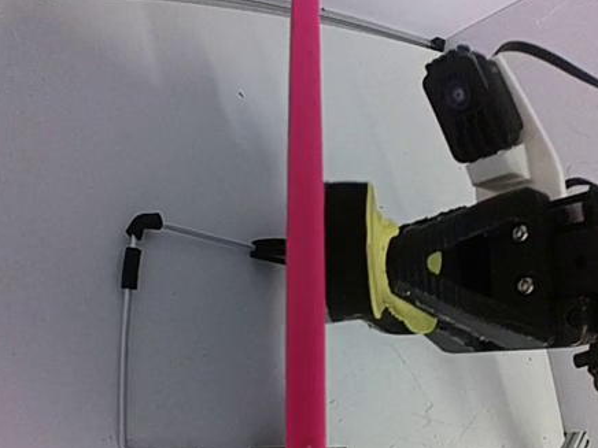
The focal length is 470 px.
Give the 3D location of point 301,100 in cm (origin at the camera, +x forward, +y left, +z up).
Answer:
(8.9, 0.0, 2.4)

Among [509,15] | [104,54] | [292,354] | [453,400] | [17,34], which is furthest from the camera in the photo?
[509,15]

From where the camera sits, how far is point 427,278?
15.1 centimetres

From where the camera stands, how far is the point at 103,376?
0.256 meters

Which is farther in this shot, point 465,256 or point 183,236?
point 183,236

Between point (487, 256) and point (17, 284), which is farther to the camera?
point (17, 284)

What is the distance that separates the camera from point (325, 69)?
48.9 centimetres

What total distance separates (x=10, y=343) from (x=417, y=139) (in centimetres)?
50.0

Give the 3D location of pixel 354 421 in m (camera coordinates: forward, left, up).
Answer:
(0.373, -0.047, -0.169)

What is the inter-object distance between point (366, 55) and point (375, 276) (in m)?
0.475

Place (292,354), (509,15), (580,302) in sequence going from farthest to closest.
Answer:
(509,15) → (580,302) → (292,354)

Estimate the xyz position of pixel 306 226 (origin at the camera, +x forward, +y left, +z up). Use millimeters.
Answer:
(79, -1, 0)

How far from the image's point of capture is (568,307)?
16.3 cm

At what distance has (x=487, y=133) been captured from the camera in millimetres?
201

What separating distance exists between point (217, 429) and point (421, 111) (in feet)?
1.573

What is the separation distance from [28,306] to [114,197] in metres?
0.093

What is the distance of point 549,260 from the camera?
16.9cm

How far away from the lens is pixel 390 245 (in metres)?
0.148

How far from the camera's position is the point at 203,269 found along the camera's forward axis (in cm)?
32.5

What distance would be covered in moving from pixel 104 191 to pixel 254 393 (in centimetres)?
17.7

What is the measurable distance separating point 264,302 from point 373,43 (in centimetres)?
39.2

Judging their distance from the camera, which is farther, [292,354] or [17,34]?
[17,34]

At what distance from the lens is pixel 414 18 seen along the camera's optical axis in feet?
2.115
